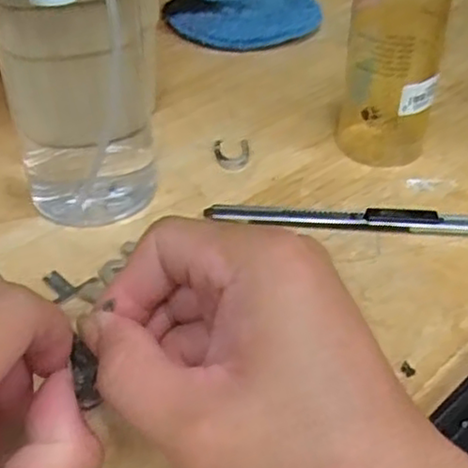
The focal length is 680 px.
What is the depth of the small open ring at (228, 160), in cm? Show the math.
Edge pixels: (213, 153), (250, 153)
Physical size ≈ 2.2 cm
Apparent size = 250 - 213 = 37 px
Depth = focal length · physical size / apparent size = 680 · 2.2 / 37 = 40.4 cm
